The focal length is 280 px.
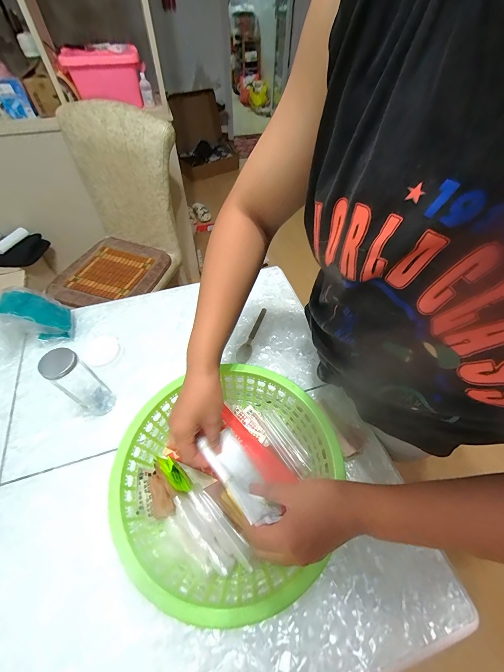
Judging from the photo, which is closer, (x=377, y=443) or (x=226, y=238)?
(x=226, y=238)

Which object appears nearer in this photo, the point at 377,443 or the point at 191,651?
the point at 191,651

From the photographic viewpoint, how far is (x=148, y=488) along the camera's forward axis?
0.42m

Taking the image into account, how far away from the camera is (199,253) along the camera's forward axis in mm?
1884

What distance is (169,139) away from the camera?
3.226 feet

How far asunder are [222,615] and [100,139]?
4.315 feet

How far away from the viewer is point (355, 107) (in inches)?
7.82

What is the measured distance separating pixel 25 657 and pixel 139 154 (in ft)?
4.08

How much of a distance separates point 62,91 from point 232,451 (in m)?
1.38

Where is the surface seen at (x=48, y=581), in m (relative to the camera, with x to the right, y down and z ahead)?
(-0.299, 0.362, 0.410)

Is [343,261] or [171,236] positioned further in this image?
[171,236]

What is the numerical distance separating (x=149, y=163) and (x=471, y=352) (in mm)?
1156

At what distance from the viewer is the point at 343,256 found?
0.24 meters

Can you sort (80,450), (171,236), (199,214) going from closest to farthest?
1. (80,450)
2. (171,236)
3. (199,214)

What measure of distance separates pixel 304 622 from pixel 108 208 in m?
1.49

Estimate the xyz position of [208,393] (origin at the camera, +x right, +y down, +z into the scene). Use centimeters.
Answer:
(-5.8, 7.7, 37.3)

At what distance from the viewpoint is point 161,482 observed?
0.43 meters

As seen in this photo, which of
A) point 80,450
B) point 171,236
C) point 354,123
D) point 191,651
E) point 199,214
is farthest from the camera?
point 199,214

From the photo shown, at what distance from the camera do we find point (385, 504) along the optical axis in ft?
0.94

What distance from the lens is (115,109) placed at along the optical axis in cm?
95.2

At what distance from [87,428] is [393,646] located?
0.58 m

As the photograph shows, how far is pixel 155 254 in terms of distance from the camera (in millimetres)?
1270

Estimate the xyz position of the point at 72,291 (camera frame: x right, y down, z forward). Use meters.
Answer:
(-0.726, -0.179, 1.129)
